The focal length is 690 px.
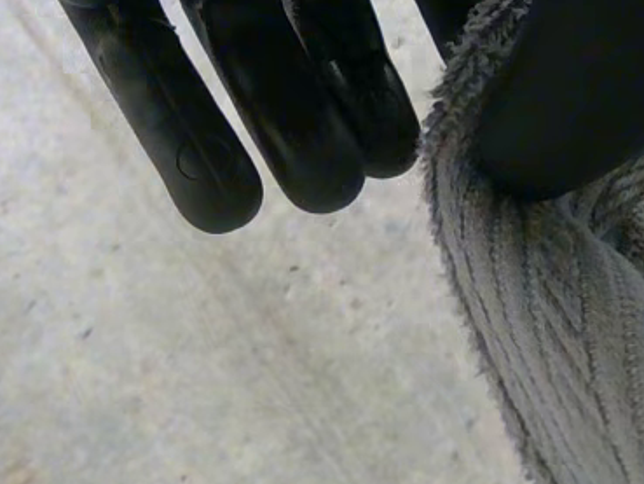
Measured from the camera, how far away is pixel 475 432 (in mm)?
765

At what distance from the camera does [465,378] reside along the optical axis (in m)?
0.779

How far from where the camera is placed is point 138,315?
0.728 m

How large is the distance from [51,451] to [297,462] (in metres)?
0.234

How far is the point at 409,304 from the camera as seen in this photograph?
0.789 meters

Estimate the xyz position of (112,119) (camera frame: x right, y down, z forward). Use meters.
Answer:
(-0.228, -0.135, 0.778)

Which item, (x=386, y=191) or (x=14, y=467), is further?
(x=386, y=191)

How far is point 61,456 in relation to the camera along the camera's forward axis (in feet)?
2.231

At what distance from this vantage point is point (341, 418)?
2.428ft

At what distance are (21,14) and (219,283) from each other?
370 mm

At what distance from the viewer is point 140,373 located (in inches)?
28.09

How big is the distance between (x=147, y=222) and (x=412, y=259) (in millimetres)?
299

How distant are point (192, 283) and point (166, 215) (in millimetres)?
80

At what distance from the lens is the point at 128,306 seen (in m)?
0.728

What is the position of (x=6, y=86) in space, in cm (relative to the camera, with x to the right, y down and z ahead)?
(-33.3, -16.6, 76.1)

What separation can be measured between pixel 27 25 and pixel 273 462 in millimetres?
542

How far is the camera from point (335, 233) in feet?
2.605

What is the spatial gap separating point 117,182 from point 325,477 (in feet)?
1.251

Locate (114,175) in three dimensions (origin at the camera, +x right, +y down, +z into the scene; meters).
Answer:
(-0.220, -0.072, 0.761)
